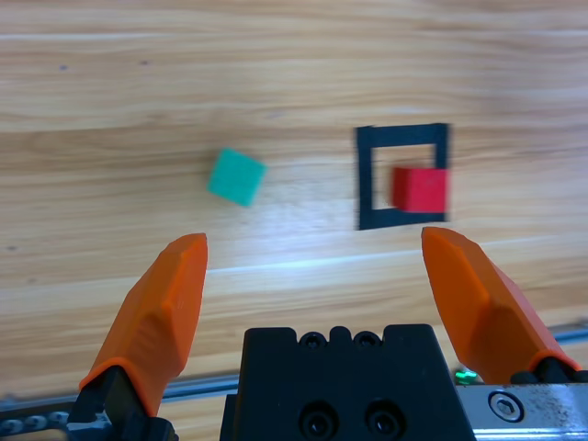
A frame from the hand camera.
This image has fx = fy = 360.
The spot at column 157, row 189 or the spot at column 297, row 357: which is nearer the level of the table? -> the spot at column 157, row 189
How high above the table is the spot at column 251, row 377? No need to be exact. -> 11 inches
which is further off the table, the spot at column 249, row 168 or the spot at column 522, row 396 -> the spot at column 522, row 396
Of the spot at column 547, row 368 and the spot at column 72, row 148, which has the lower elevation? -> the spot at column 72, row 148
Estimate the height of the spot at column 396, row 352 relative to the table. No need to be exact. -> 11 inches
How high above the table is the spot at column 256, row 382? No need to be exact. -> 11 inches
